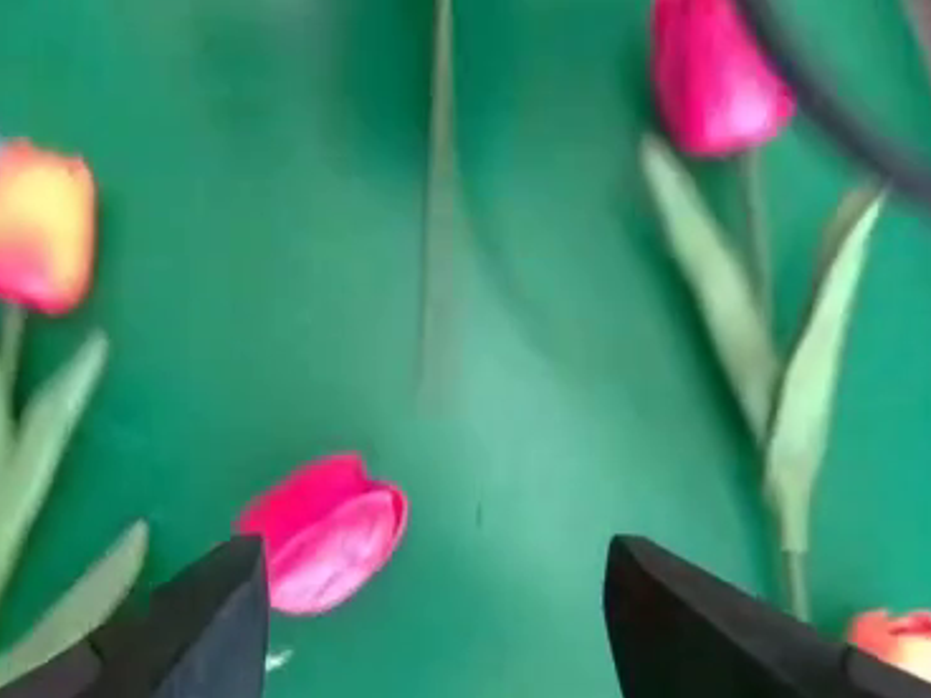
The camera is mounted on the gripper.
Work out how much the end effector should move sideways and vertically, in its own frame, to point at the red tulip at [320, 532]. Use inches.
left 0.9 inches and down 1.9 inches
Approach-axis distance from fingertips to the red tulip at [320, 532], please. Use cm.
10.4 centimetres
